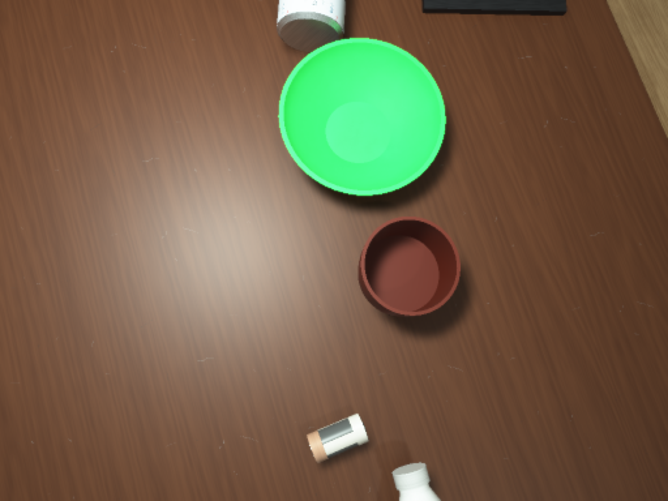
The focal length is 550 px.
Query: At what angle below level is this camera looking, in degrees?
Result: approx. 79°
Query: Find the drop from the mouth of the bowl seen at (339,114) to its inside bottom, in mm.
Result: approx. 42 mm
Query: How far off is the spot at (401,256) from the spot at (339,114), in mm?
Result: approx. 160 mm
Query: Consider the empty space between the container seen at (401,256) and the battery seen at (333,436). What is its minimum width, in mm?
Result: approx. 94 mm
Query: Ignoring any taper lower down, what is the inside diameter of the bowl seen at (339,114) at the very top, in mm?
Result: approx. 150 mm
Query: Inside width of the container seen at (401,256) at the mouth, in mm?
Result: approx. 82 mm
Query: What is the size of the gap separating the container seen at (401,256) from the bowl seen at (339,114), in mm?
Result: approx. 29 mm
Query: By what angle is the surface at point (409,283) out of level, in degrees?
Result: approx. 0°
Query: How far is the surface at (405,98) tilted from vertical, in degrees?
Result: approx. 49°
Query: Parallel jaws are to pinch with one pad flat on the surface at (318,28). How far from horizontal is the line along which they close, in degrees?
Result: approx. 1°
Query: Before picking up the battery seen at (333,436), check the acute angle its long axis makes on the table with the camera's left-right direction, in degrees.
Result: approx. 22°
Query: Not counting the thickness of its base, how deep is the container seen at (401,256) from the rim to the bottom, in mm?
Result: approx. 52 mm
